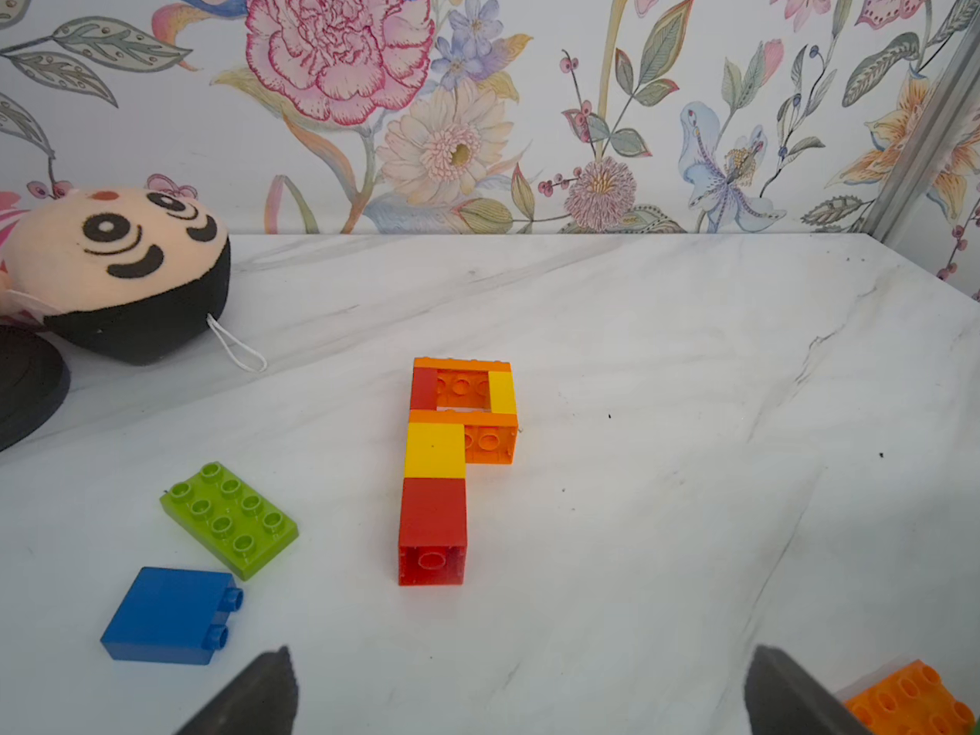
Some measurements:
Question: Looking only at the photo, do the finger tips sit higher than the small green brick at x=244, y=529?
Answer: no

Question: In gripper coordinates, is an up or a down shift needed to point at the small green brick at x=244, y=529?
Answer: down

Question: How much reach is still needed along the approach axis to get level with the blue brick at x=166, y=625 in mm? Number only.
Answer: 86

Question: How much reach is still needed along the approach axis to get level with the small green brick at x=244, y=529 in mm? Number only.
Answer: 137

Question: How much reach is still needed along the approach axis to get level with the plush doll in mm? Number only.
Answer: 222

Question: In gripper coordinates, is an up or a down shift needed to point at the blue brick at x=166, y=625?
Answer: down

